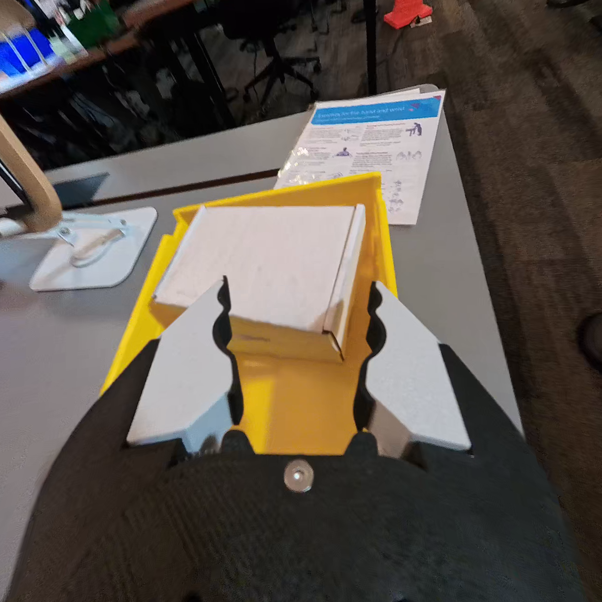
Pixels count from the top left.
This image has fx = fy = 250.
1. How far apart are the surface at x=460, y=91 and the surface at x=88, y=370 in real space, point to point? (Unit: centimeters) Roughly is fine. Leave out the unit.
216
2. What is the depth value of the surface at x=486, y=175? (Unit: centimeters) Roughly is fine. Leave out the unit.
118
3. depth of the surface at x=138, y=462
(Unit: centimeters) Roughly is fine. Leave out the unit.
6
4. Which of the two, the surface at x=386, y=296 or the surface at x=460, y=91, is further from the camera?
surface at x=460, y=91
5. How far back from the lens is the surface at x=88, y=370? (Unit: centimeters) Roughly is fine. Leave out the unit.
33
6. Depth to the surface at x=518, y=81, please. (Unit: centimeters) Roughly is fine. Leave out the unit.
141
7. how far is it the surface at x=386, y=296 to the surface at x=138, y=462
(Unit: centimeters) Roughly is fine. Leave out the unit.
10
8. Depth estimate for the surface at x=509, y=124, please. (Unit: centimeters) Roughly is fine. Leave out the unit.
129
